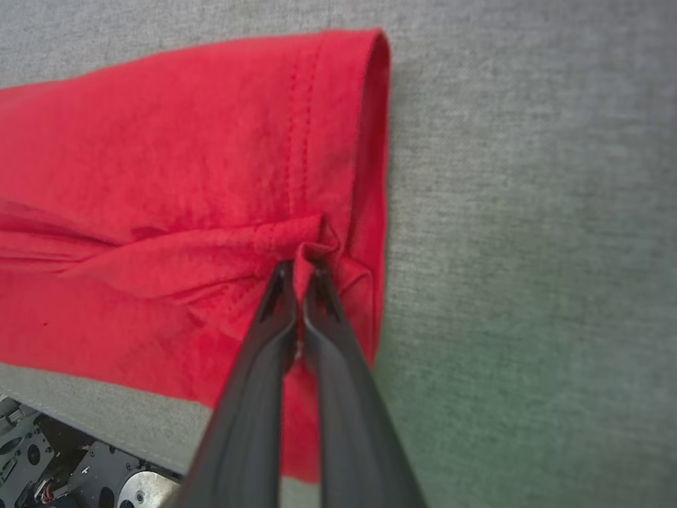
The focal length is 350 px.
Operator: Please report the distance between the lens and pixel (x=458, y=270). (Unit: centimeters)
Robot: 10.0 centimeters
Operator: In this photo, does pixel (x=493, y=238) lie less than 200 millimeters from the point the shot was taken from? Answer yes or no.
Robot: yes
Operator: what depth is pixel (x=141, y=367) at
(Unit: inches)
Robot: 5.1 inches
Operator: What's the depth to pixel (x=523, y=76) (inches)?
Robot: 3.8 inches
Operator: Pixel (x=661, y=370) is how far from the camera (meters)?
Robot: 0.091 meters
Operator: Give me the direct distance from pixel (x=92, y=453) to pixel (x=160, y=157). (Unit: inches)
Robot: 18.5 inches
